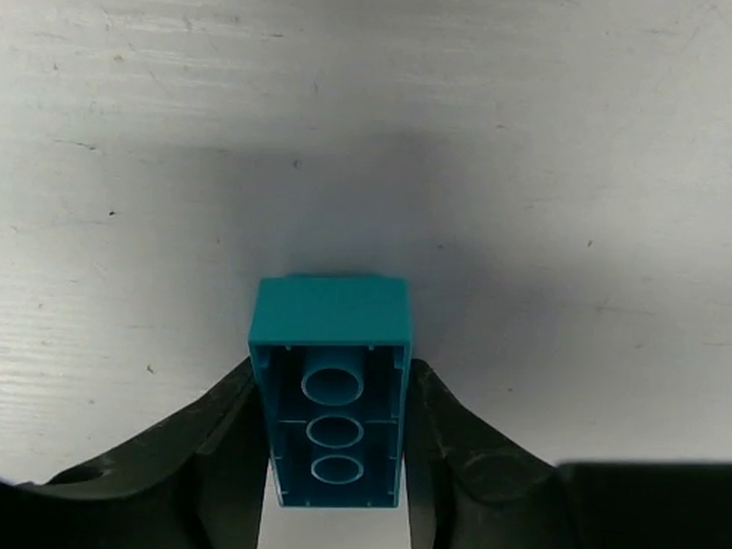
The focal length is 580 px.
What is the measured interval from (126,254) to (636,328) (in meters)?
0.12

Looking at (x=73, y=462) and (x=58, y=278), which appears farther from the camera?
(x=73, y=462)

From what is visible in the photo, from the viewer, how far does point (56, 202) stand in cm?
11.7

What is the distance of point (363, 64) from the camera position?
0.10 meters

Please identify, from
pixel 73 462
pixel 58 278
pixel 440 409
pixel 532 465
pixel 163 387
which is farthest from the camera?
pixel 73 462

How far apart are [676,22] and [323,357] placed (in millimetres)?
86

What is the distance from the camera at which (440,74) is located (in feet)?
0.34

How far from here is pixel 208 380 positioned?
0.498ft

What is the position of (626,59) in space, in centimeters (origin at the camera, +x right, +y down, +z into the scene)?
(4.5, -3.7, 10.2)

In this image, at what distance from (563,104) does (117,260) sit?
0.316ft

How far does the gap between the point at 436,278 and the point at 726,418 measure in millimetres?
106

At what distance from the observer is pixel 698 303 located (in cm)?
13.8

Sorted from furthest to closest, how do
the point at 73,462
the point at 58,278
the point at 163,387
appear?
the point at 73,462, the point at 163,387, the point at 58,278

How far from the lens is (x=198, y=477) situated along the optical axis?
7.7 centimetres

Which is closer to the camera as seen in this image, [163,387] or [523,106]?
[523,106]

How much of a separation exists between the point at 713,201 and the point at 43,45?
130 mm

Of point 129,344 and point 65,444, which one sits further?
point 65,444

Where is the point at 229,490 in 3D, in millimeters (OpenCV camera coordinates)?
(-23, 36, 94)

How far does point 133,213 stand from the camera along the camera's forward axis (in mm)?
119

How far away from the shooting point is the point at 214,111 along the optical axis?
0.11 m

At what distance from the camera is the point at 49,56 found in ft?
0.32

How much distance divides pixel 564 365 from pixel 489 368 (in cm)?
2.0

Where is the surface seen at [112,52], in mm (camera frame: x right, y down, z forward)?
(-43, -37, 98)
